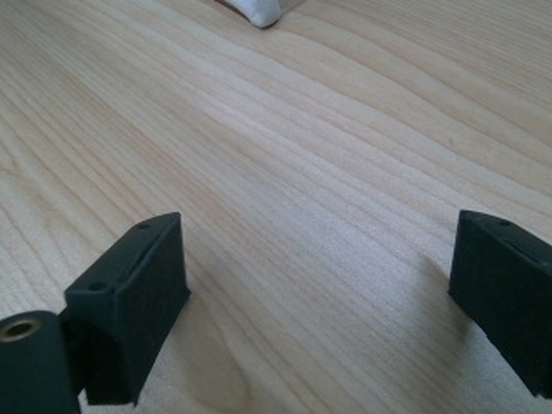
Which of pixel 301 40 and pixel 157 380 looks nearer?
pixel 157 380

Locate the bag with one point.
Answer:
[261, 9]

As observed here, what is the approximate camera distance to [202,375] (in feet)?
0.306

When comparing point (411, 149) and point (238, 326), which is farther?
point (411, 149)

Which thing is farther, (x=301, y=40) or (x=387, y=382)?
(x=301, y=40)

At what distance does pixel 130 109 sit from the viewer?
13.6 centimetres

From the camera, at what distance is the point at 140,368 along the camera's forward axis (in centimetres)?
6.6

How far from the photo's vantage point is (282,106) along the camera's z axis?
0.136 metres

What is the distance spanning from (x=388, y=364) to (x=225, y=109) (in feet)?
0.321

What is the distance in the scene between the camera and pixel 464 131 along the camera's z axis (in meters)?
0.130

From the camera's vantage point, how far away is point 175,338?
0.097 metres

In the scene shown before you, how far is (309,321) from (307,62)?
100mm

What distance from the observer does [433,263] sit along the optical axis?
0.106 m

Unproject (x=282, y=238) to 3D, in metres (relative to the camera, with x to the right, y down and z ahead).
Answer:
(0.002, 0.009, 0.111)

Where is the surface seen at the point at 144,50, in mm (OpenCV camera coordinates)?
(-53, -63, 152)

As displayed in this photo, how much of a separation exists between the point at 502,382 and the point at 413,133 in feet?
0.262

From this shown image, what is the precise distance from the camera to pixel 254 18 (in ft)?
0.507
